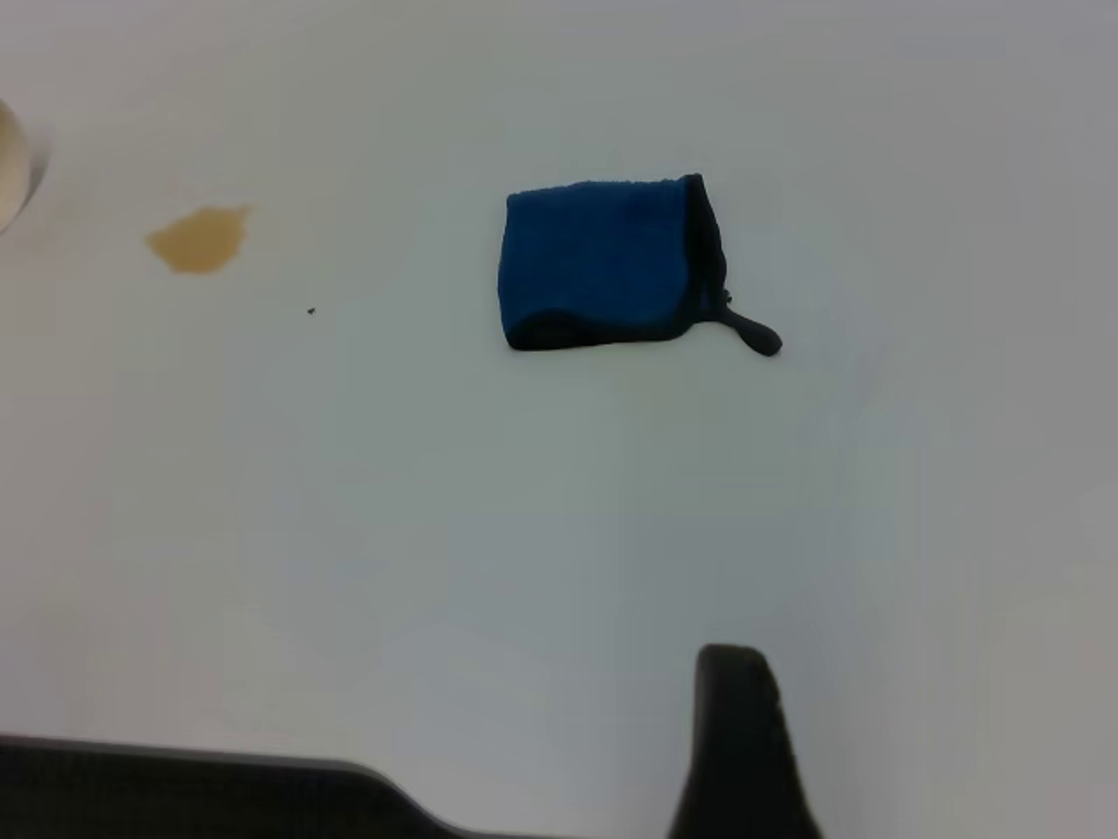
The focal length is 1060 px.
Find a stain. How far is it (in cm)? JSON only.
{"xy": [201, 236], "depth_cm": 63.5}
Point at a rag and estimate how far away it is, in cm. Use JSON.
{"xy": [603, 264], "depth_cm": 59.2}
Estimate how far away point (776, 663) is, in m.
0.48
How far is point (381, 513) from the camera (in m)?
0.53
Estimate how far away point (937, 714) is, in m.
0.47
